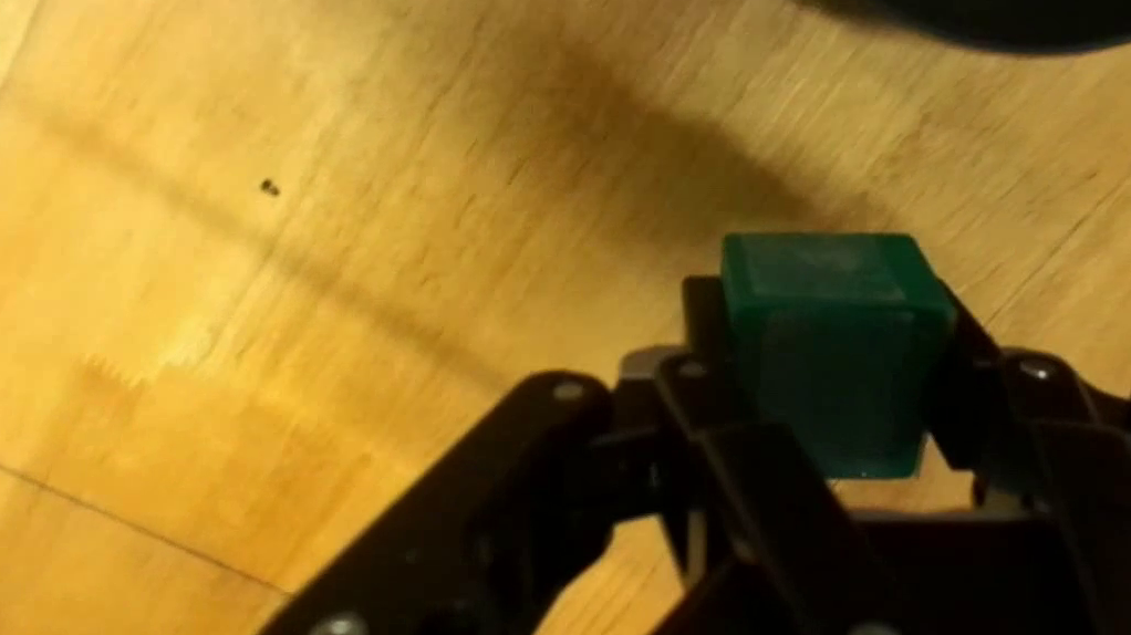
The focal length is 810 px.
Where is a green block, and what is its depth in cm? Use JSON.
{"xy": [841, 311], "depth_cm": 14.6}
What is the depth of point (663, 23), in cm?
25.1
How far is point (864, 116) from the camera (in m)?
0.266
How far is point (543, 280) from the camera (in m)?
0.278
